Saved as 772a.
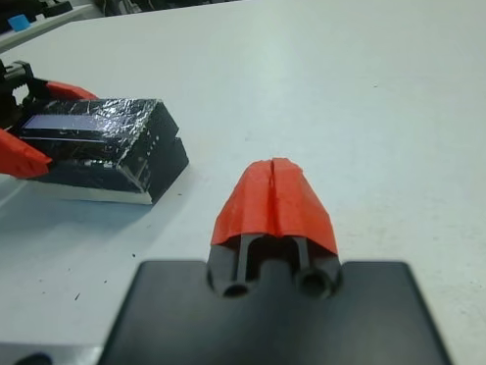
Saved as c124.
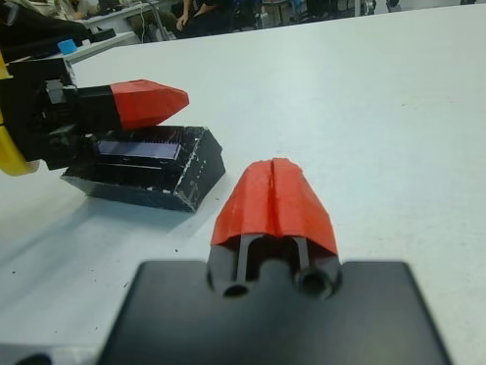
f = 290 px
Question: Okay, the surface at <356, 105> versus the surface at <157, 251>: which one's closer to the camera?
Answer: the surface at <157, 251>

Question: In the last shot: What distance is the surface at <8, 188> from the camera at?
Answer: 25.6 cm

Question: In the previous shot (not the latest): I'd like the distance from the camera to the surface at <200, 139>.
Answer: 22.8 cm

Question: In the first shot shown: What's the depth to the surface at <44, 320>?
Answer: 14.3 cm

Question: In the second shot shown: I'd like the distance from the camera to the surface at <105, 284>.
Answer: 15.1 cm

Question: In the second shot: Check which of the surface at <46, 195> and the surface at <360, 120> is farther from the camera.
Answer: the surface at <46, 195>

